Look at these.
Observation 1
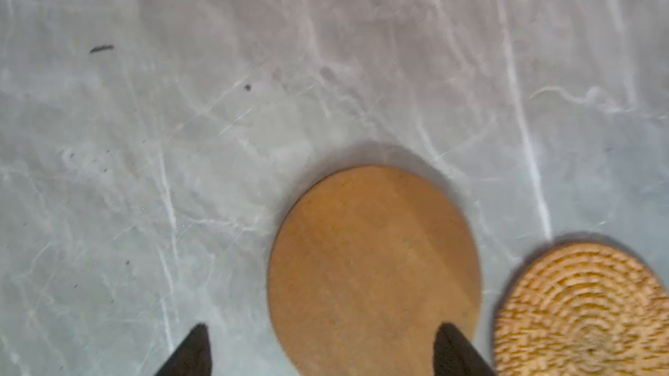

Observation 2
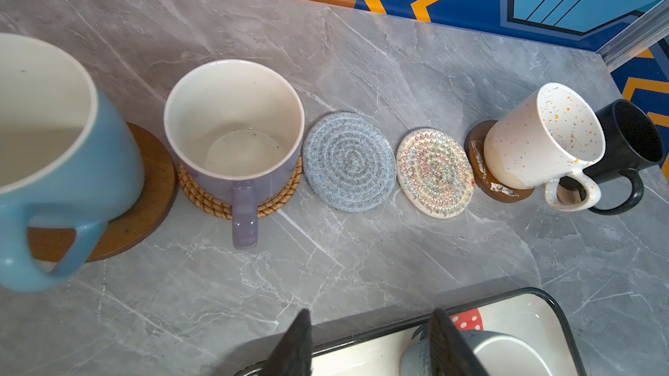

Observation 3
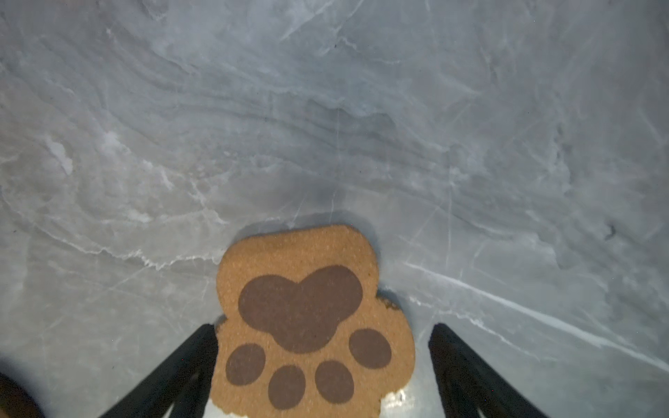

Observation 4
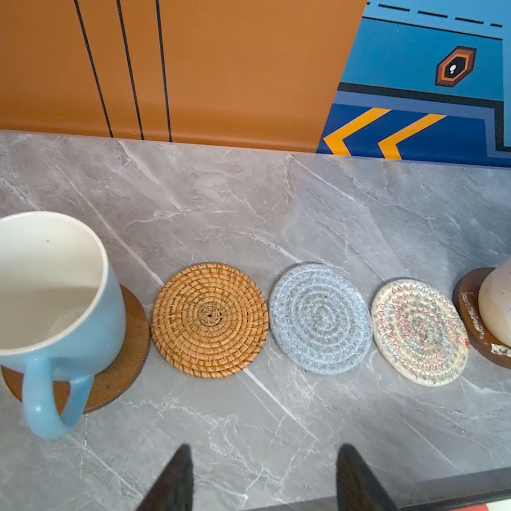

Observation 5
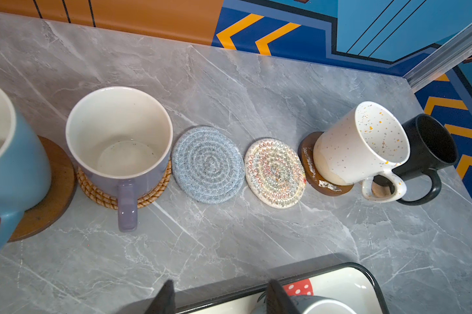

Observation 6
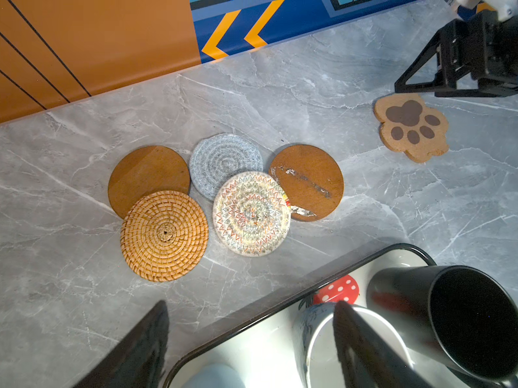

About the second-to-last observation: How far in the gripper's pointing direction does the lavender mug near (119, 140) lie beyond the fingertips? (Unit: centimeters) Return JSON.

{"result_cm": 19.4}

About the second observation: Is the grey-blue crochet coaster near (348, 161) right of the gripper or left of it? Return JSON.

{"result": "left"}

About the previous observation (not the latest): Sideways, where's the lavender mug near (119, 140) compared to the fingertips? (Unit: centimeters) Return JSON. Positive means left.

{"left_cm": 12.3}

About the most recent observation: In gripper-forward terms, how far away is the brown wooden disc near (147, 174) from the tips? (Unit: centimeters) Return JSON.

{"result_cm": 22.5}

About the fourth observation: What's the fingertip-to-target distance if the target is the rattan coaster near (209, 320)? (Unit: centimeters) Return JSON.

{"result_cm": 21.2}

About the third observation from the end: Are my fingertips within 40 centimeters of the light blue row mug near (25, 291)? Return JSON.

{"result": true}

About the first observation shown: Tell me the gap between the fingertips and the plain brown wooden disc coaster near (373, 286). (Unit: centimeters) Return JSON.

{"result_cm": 9.9}

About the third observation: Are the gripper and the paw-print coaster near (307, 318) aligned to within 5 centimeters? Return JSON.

{"result": true}

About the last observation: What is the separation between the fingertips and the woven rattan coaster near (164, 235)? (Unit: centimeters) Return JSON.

{"result_cm": 21.7}

